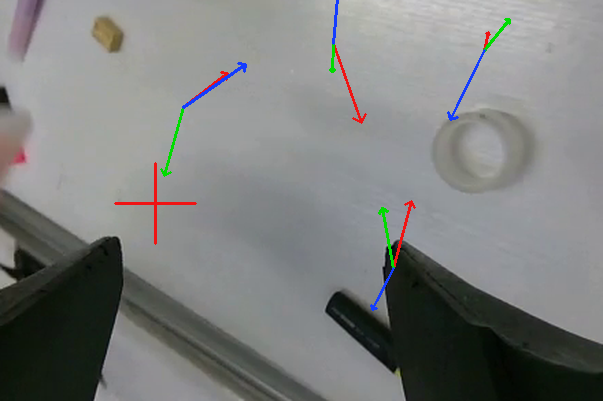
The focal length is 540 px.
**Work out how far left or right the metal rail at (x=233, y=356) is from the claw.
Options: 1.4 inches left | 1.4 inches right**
1.4 inches left

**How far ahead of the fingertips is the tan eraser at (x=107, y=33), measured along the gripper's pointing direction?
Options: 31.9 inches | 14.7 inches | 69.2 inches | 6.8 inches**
14.7 inches

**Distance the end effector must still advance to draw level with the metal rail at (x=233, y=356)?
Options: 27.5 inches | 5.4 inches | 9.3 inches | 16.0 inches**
5.4 inches

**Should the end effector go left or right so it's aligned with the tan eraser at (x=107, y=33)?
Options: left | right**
left

